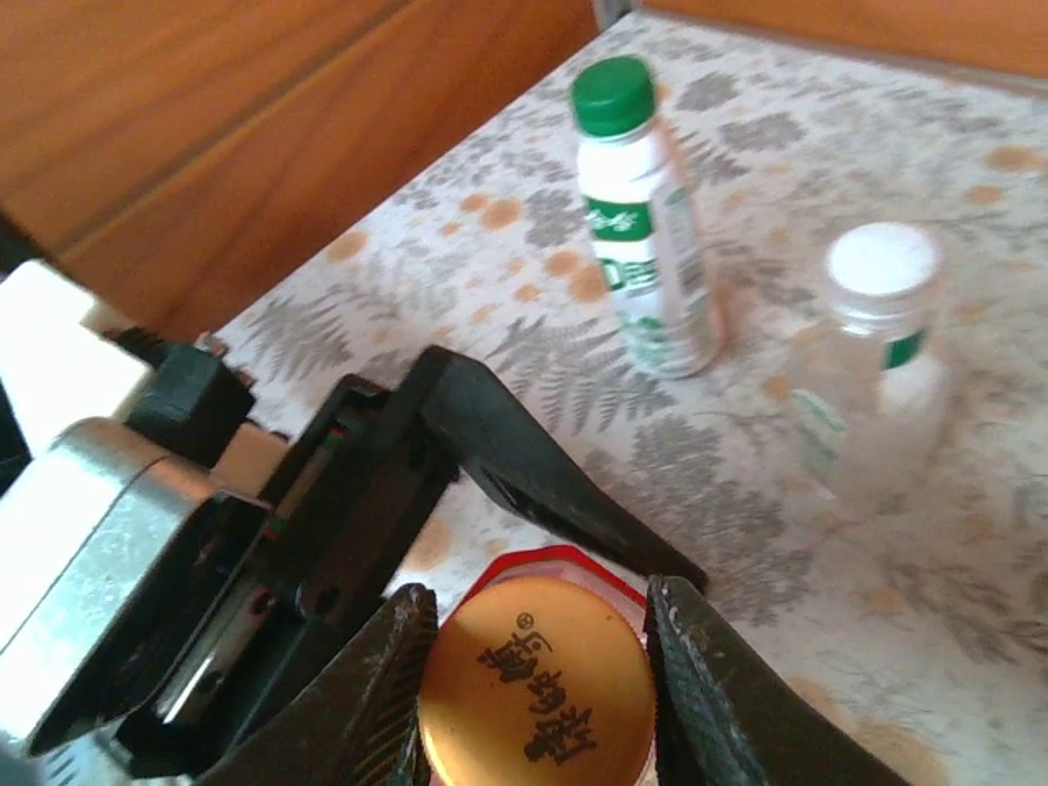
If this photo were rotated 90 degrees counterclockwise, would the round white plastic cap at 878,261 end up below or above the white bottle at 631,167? Above
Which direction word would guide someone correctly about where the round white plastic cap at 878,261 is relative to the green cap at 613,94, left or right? Right
